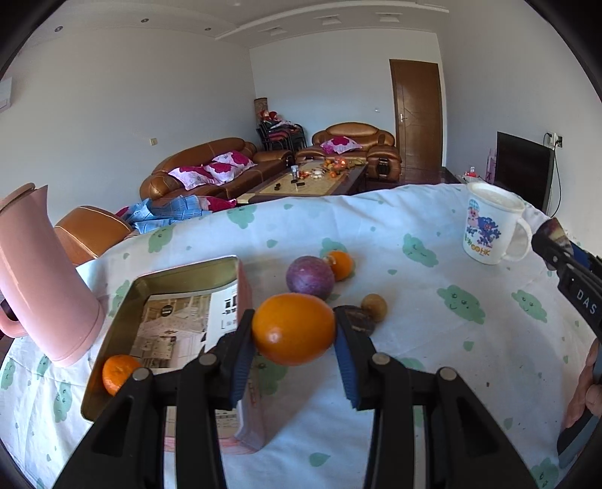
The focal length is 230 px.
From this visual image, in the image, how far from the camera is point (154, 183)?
6.727ft

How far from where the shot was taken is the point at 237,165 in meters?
2.668

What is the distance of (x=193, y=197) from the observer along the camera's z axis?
1423 mm

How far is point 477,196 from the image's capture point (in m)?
0.222

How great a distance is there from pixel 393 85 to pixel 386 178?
76.97 inches

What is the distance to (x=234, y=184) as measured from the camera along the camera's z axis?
230.9cm

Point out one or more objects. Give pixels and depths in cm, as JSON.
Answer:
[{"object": "open pink tin", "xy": [181, 278], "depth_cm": 26.8}, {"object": "orange", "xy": [294, 329], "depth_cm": 9.2}, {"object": "passion fruit", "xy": [309, 278], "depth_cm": 22.1}]

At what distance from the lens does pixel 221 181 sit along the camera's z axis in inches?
91.47

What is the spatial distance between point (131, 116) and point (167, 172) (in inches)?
35.11

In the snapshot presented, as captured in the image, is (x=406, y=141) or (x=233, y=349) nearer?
(x=233, y=349)

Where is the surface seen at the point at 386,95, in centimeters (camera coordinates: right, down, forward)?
(159.7, -282.2, 304.3)

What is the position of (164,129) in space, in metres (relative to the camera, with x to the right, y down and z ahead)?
(-1.631, -1.603, 2.233)

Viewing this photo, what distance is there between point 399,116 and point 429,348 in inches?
171.14

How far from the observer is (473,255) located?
26.4cm

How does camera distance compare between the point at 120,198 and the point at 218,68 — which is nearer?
the point at 120,198

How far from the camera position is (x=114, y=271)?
0.953 feet

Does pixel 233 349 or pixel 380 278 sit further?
pixel 380 278

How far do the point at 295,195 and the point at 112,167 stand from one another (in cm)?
201.3
